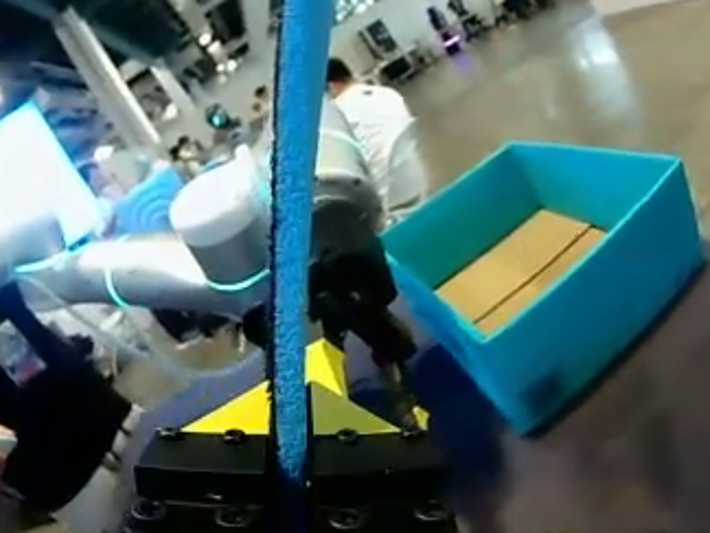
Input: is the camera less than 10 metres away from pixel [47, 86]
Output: Yes.
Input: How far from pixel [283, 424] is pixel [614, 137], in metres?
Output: Roughly 3.013 metres.
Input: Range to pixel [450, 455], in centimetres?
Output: Its depth is about 47.0 centimetres.
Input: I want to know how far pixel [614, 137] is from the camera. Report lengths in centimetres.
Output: It's about 247.8 centimetres away.
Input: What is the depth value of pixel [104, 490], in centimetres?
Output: It's about 76.6 centimetres away.
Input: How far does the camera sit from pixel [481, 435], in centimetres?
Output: The camera is 46.9 centimetres from pixel [481, 435].
